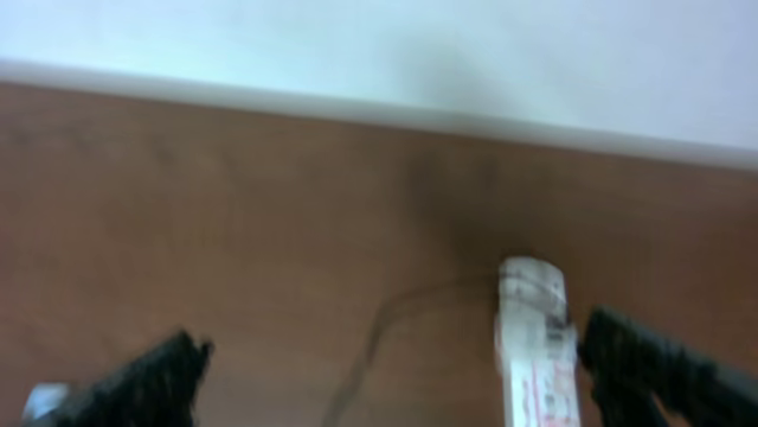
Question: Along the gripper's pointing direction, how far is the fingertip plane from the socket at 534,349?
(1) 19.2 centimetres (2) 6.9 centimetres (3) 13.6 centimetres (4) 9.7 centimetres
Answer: (1) 19.2 centimetres

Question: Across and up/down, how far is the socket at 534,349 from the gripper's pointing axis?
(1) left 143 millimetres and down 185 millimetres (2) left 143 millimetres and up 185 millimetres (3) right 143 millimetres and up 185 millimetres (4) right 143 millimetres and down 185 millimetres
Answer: (4) right 143 millimetres and down 185 millimetres

